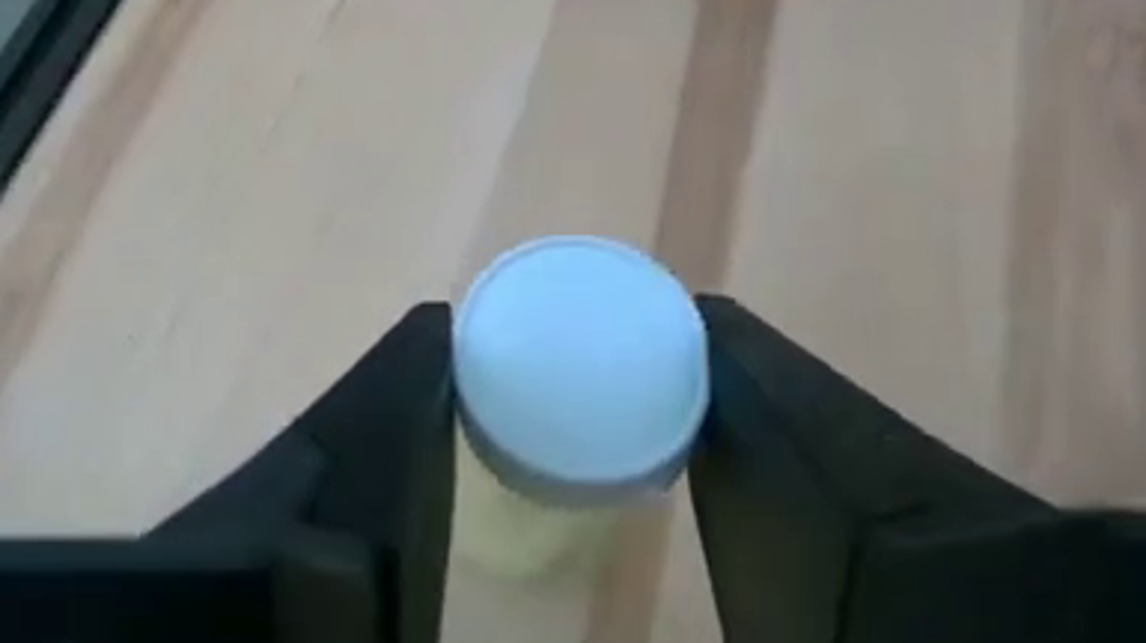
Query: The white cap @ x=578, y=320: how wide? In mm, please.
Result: 24
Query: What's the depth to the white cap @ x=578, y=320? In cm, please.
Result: 9.6
